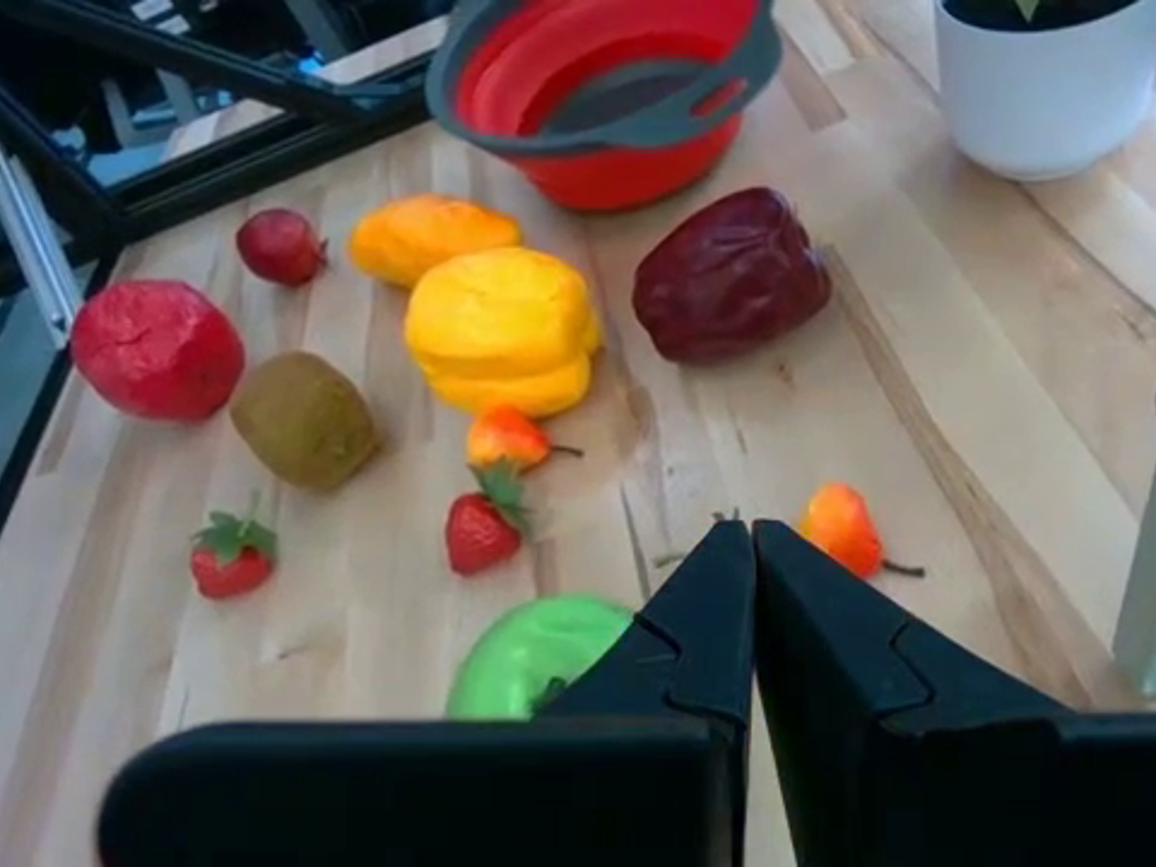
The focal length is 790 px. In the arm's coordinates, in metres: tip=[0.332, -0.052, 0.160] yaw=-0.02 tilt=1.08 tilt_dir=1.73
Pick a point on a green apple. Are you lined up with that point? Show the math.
Green apple: pixel (540, 658)
Where the gripper would land, going straight down: (907, 834)
Gap right in the image ≈ -0.092 m
Gap up in the image ≈ 0.040 m
Image right, in the arm's axes = (cos(yaw), sin(yaw)) = (cos(-0.02), sin(-0.02)) = (1.000, -0.020)
Image up, in the arm's axes = (-sin(yaw), cos(yaw)) = (0.020, 1.000)
Move = gap right × image right + gap up × image up = -0.092 × (1.000, -0.020) + 0.040 × (0.020, 1.000) = (-0.091, 0.042) m
Goal = tip + move = (0.332, -0.052) + (-0.091, 0.042) = (0.241, -0.010) m
Distance to move = √((-0.091)² + 0.042²) = 0.100 m
Lined up (within 0.02 m)? 0.100 ≥ 0.02, so no
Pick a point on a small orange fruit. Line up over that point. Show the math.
Small orange fruit: pixel (839, 526)
Where the gripper would land, going straight down: (907, 834)
Gap right in the image ≈ -0.005 m
Gap up in the image ≈ 0.093 m
Image right, in the arm's axes = (cos(yaw), sin(yaw)) = (cos(-0.02), sin(-0.02)) = (1.000, -0.020)
Image up, in the arm's axes = (-sin(yaw), cos(yaw)) = (0.020, 1.000)
Move = gap right × image right + gap up × image up = -0.005 × (1.000, -0.020) + 0.093 × (0.020, 1.000) = (-0.003, 0.093) m
Goal = tip + move = (0.332, -0.052) + (-0.003, 0.093) = (0.329, 0.041) m
Distance to move = √((-0.003)² + 0.093²) = 0.093 m
Already lined up (within 0.02 m)? 0.093 ≥ 0.02, so no
